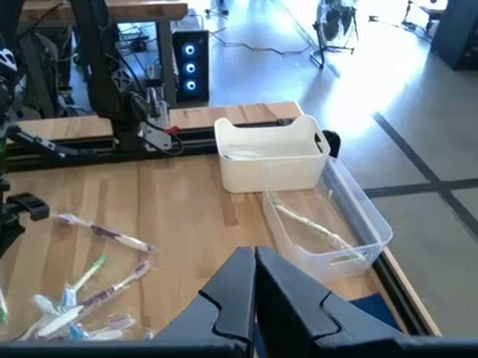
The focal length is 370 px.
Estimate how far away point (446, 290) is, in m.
1.51
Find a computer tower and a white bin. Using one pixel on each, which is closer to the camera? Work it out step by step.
Computer tower: at (189, 39), depth ≈ 229.2 cm
White bin: at (276, 146), depth ≈ 74.4 cm
Compare the depths: 74.4 < 229.2
Closer to the camera: white bin
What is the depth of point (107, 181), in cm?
69.7
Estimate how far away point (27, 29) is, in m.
1.45
